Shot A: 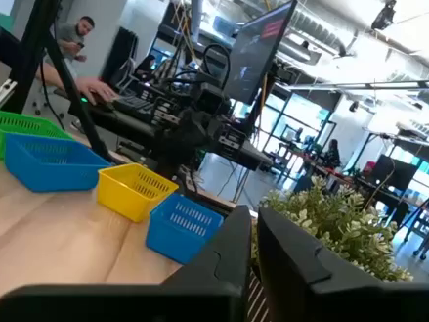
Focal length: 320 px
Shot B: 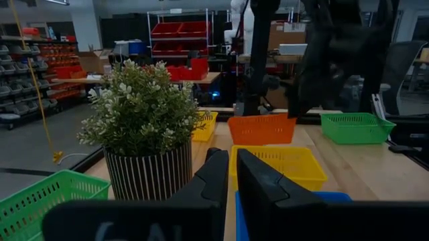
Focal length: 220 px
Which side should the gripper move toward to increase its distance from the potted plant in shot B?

right

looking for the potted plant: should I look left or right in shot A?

right

